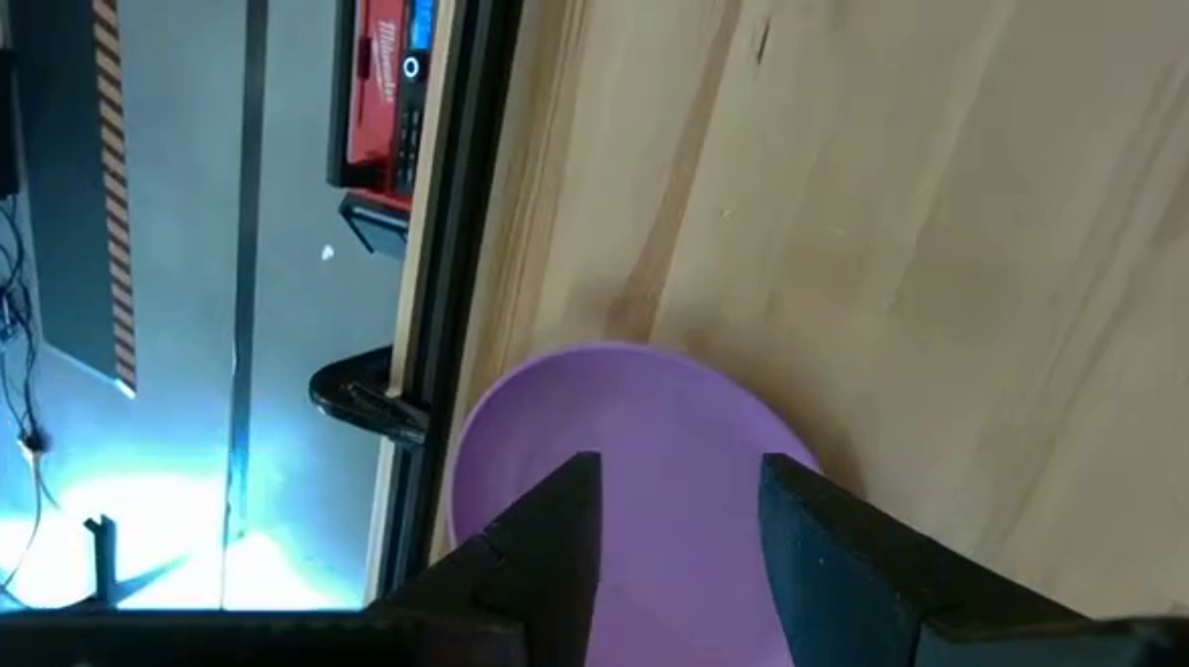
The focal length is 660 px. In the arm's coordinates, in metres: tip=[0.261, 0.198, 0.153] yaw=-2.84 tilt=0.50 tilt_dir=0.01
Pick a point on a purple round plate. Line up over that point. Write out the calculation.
Purple round plate: pixel (690, 659)
Spot straight below the gripper: (856, 340)
Gap right in the picture ≈ -0.065 m
Gap up in the picture ≈ -0.160 m
Picture right, in the arm's axes = (cos(yaw), sin(yaw)) = (cos(-2.84), sin(-2.84)) = (-0.955, -0.297)
Picture up, in the arm's axes = (-sin(yaw), cos(yaw)) = (0.297, -0.955)
Move = gap right * picture right + gap up * picture up = -0.065 * (-0.955, -0.297) + (-0.160) * (0.297, -0.955) = (0.015, 0.172) m
Target = tip + move = (0.261, 0.198) + (0.015, 0.172) = (0.276, 0.370) m
Distance to move = sqrt(0.015^2 + 0.172^2) = 0.173 m
Lined up before moving (within 0.02 m)? 0.173 >= 0.02, so no
